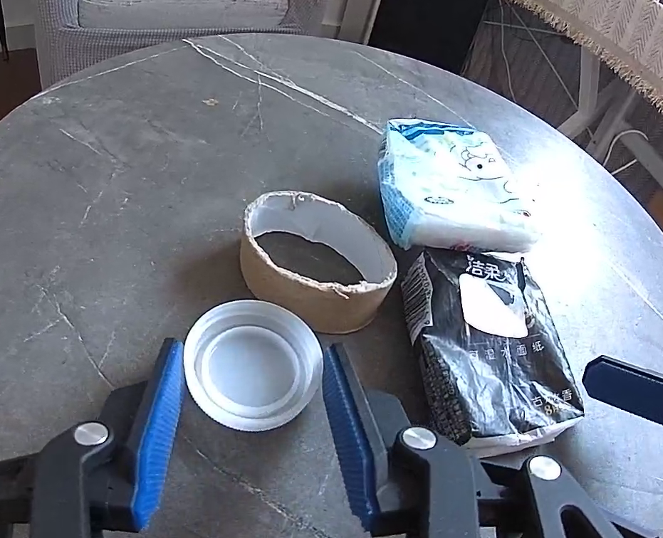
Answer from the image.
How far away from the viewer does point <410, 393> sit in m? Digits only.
0.142

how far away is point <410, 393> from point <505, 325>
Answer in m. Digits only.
0.040

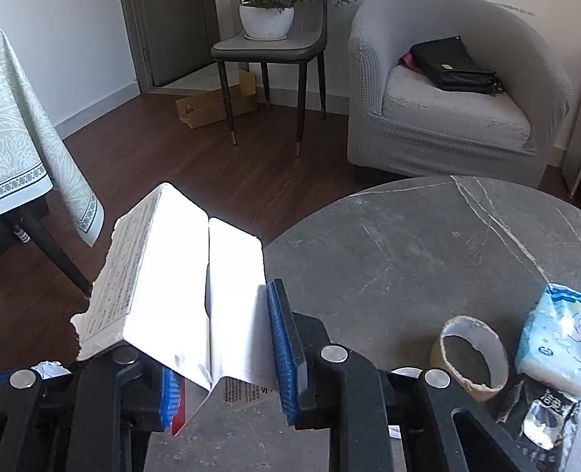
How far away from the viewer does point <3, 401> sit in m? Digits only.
0.047

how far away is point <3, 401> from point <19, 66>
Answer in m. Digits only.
0.550

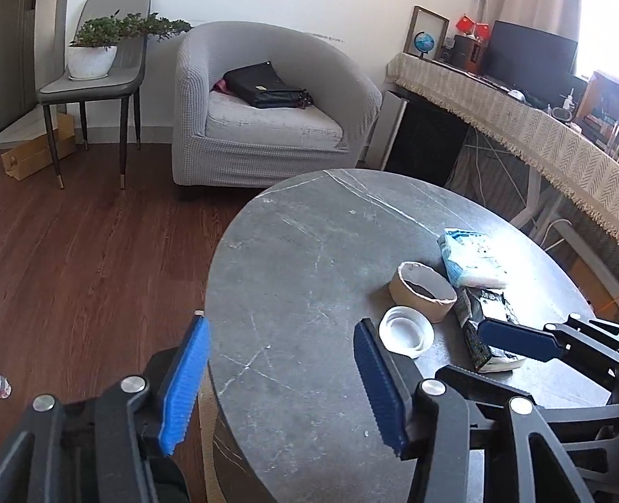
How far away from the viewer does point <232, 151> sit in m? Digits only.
0.985

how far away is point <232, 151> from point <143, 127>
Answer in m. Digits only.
0.783

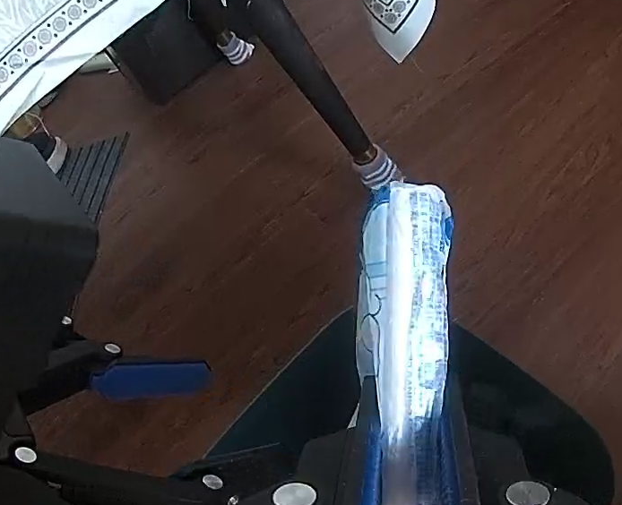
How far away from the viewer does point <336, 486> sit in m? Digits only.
0.084

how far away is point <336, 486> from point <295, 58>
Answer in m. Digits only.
0.552

